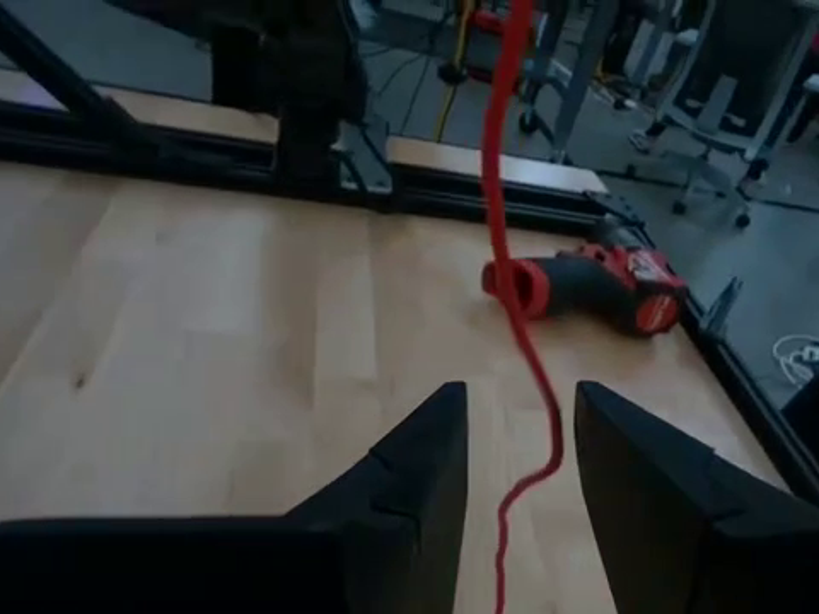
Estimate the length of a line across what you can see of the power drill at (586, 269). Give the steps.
True size ≈ 14.3 cm
Opposite edges: (523, 259), (685, 285)
Apparent size = √((685 - 523)² + (285 - 259)²) = 164 px
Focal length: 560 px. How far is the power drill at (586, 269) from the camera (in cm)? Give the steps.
Distance from the camera = focal length × true size / apparent size = 560 × 14.3 / 164 = 48.8 cm
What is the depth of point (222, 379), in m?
0.351
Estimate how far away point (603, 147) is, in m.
3.255
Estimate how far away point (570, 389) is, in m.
0.429
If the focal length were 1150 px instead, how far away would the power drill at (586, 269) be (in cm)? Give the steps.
Distance from the camera = focal length × true size / apparent size = 1150 × 14.3 / 164 = 100.3 cm
